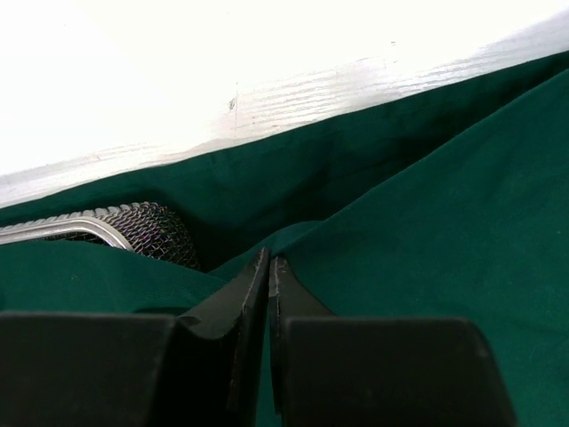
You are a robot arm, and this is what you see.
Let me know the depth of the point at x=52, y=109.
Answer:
22.3 cm
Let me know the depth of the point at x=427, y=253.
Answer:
19.2 cm
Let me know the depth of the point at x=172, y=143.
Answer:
21.2 cm
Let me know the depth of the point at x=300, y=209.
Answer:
20.6 cm
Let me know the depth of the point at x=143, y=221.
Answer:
18.5 cm
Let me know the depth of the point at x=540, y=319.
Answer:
19.9 cm
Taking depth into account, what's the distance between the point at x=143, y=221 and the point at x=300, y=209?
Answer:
8.7 cm
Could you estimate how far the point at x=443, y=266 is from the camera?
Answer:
19.4 cm
